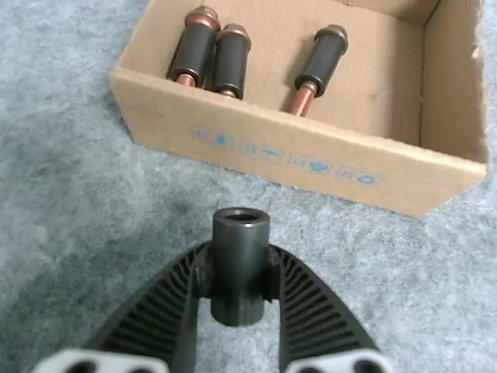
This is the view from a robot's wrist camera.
Would the right arm have the shorter reach to the cardboard box at (385, 113), if arms stood at the photo's left and right edges?
yes
Would tapping the cardboard box at (385, 113) from the left move it closer to the middle of the image?
no
